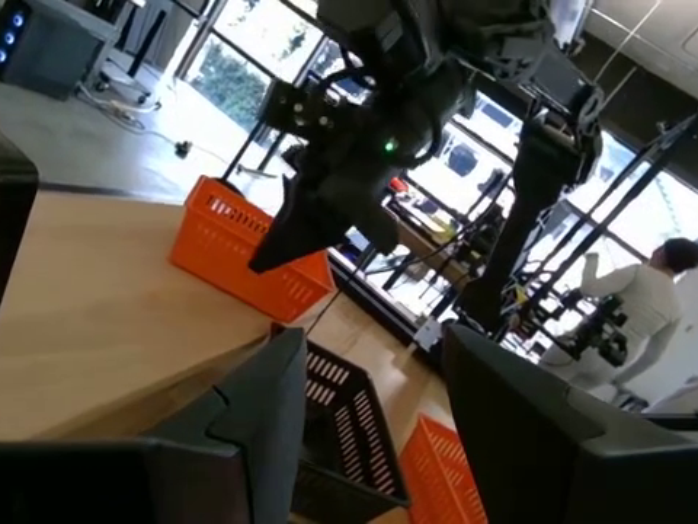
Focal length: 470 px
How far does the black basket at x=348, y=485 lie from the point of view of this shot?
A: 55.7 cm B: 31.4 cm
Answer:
B
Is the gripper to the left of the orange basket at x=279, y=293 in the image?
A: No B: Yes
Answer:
A
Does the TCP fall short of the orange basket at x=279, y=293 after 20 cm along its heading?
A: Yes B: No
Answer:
A
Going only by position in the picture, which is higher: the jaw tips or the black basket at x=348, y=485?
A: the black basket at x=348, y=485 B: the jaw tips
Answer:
B
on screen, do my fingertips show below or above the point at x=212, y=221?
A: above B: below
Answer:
B
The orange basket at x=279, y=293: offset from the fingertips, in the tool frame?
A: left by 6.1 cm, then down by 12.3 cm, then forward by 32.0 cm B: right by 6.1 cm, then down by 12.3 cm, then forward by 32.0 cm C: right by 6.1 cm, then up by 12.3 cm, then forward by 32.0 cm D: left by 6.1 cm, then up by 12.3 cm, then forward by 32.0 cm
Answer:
A
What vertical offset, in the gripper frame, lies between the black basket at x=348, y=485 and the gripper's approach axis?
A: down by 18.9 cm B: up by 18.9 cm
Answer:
A
